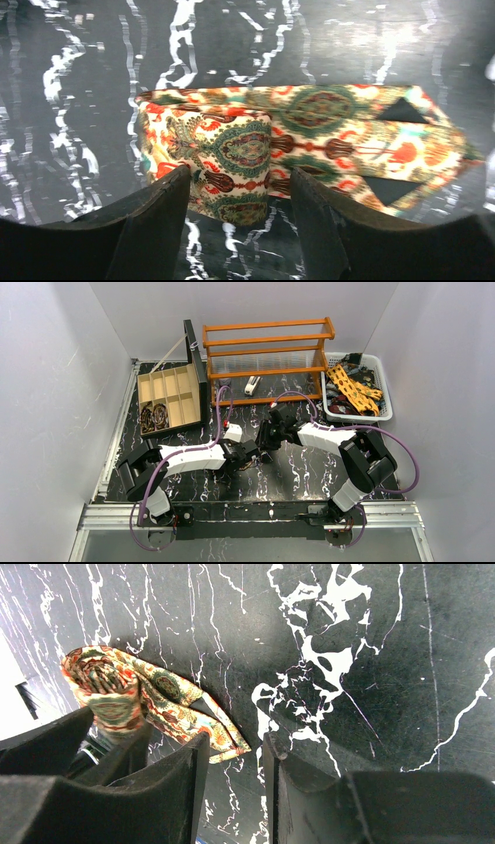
Question: Is the patterned cloth at 233,155 within a radius of 1 cm around the gripper fingertips?
Answer: Nope

